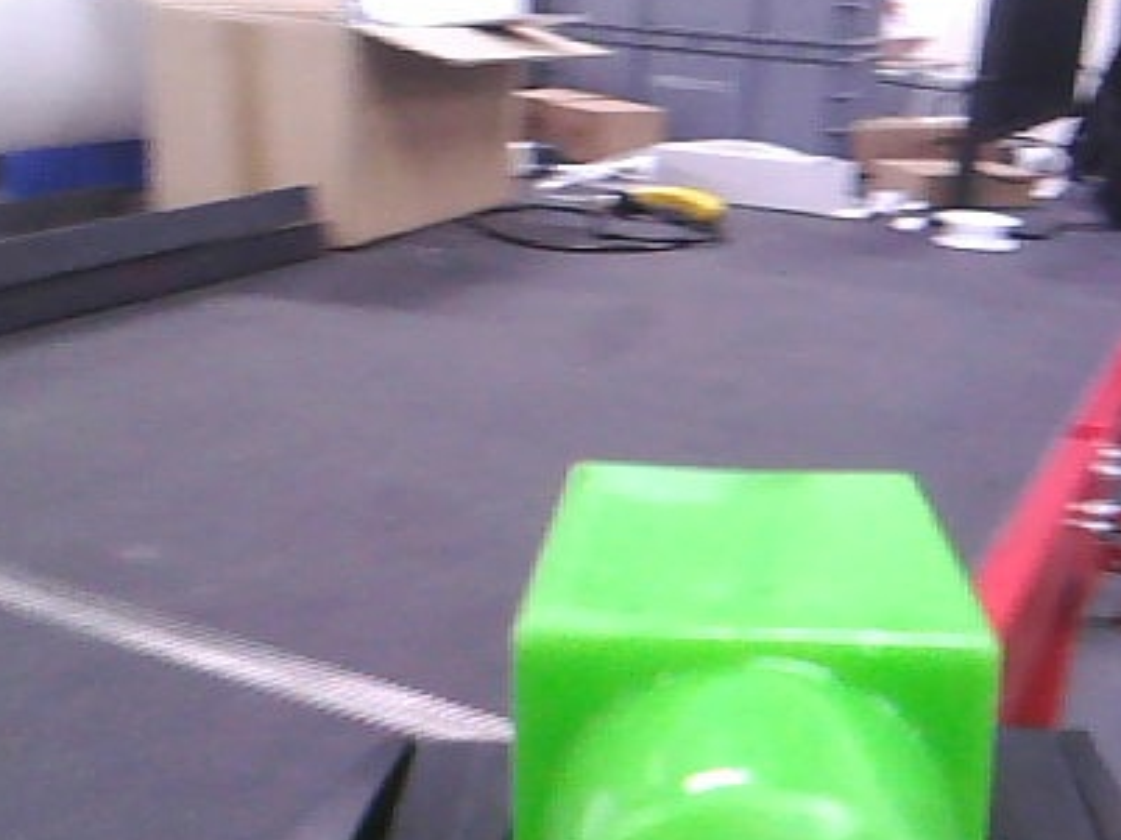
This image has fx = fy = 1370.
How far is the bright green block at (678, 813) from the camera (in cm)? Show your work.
Real size ≈ 3.3 cm
Edges: (511, 813), (988, 813)
Size in pixels = 988 - 511 = 477 px
Depth = focal length · real size / size in pixels = 1370 · 3.3 / 477 = 9.5 cm
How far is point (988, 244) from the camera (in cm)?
196.1
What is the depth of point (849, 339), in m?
1.42
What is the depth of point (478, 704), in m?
0.71
